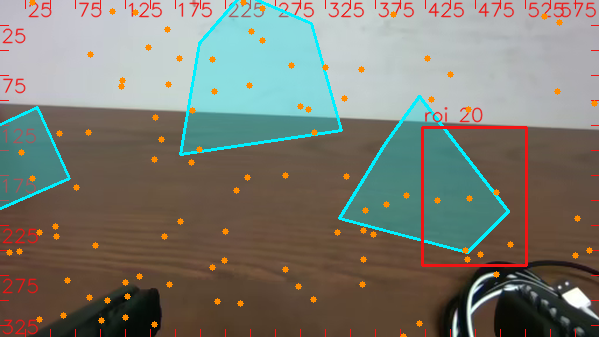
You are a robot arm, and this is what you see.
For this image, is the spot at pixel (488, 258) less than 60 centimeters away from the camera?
yes

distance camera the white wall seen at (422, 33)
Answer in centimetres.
53.3 centimeters

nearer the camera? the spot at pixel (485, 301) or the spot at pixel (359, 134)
the spot at pixel (485, 301)

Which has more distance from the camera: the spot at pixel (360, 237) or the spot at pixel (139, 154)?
the spot at pixel (139, 154)

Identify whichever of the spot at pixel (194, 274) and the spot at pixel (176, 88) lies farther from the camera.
the spot at pixel (176, 88)

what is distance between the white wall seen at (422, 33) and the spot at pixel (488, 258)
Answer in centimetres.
34.0 centimeters

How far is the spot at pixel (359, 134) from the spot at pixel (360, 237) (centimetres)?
23.2 centimeters

